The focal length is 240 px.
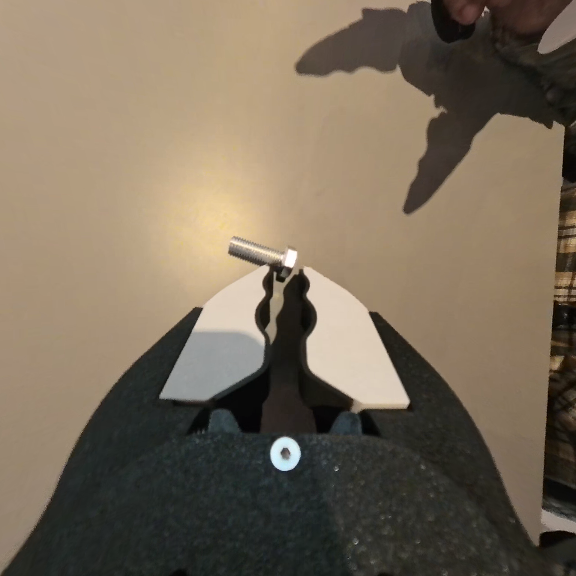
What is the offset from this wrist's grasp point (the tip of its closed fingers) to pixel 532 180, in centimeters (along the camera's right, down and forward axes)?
(23.1, -9.1, 8.4)

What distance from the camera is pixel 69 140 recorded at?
0.393ft

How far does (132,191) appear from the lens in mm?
127

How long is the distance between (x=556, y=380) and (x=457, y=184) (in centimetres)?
24.7

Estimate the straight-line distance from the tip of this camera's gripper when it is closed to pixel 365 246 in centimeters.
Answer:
6.4

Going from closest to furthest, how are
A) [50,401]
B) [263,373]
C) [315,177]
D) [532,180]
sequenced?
[263,373]
[50,401]
[315,177]
[532,180]

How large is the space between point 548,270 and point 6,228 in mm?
394

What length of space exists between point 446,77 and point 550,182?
148 millimetres

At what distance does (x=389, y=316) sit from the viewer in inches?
6.82

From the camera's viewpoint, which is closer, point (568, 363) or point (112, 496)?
point (112, 496)

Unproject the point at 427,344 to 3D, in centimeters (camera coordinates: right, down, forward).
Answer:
(10.5, 4.3, 18.2)

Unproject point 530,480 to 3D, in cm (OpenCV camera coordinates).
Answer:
(20.9, 16.6, 20.9)

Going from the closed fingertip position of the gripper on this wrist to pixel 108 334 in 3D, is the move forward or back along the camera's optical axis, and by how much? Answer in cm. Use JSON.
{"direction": "back", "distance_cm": 2.2}

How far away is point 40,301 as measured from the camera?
4.48 inches

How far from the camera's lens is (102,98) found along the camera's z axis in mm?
125

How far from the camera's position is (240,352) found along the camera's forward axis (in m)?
0.076

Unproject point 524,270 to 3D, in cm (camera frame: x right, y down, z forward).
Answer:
(21.4, -1.6, 21.8)

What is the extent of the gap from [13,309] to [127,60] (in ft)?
0.454

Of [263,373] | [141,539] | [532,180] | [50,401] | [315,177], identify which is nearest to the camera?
[141,539]

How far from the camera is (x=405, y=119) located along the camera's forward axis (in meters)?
0.185

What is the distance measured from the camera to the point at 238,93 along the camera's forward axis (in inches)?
5.77

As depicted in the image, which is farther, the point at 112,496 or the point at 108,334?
the point at 108,334

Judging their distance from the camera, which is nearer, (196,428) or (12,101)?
(196,428)

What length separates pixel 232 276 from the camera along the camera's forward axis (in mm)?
141

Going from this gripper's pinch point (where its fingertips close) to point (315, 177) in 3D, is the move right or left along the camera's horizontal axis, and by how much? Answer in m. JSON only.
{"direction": "right", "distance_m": 0.019}

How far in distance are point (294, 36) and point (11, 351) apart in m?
0.239

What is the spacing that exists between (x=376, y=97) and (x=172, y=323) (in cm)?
20.8
